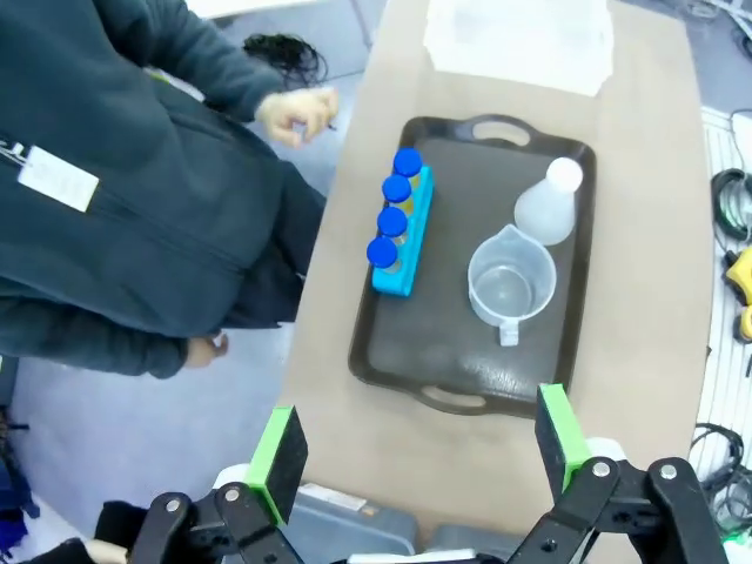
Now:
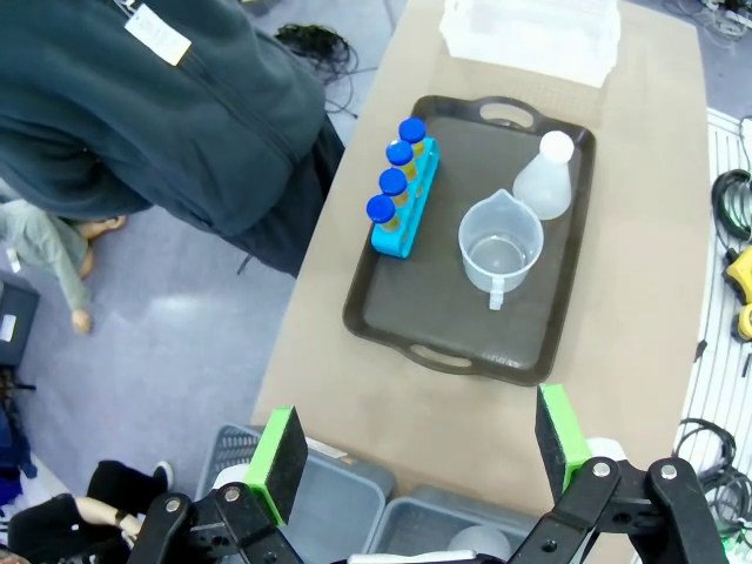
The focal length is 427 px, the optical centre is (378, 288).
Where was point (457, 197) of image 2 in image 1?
[455, 226]
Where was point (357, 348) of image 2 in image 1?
[367, 396]
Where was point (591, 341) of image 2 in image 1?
[603, 366]
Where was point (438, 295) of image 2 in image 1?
[445, 333]
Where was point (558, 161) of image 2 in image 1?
[566, 190]
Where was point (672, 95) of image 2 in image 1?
[667, 99]
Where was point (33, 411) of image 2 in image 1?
[29, 451]
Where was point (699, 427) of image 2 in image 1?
[707, 430]
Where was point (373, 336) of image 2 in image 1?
[382, 382]
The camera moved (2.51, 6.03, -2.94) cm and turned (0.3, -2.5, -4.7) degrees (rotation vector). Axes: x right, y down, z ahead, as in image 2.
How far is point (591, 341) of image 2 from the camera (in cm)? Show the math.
Same point in image 1: (603, 366)
Lens distortion: too large to triangulate
Estimated depth ≈ 52.4 cm
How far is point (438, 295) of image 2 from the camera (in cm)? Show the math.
Same point in image 1: (445, 333)
Lens distortion: small
With the camera's turn undone = (445, 333) rotated by (-0.3, 2.5, 4.7) degrees = (460, 342)
Disparity in y = 342 − 295 = 47 px
Pixels from centre = 342 − 288 = 54 px
Depth = (focal length × move down − pixels from centre × move ahead) ÷ disparity = (427 × 6.03 − 54 × (-2.94)) ÷ 47 = (2574.81 − (-158.76)) ÷ 47 = 2733.57 ÷ 47 = 58.2 cm
